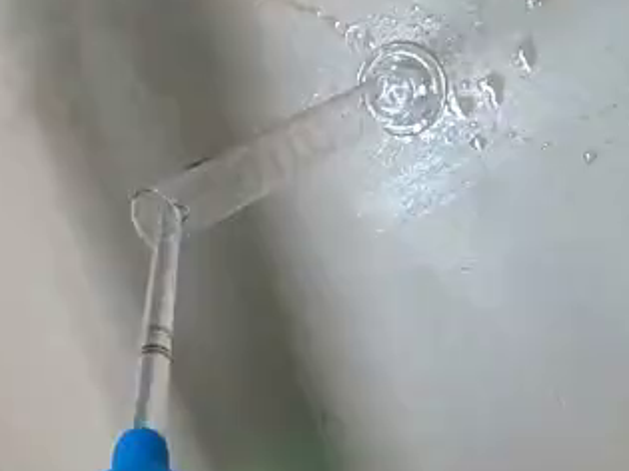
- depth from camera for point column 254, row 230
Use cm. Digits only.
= 64.1
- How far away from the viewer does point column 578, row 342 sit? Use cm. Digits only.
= 52.5
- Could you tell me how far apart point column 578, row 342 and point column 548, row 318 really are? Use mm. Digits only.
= 23
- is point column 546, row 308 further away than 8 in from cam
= yep
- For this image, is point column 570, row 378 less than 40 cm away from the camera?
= nope
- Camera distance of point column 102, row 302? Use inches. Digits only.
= 31.2
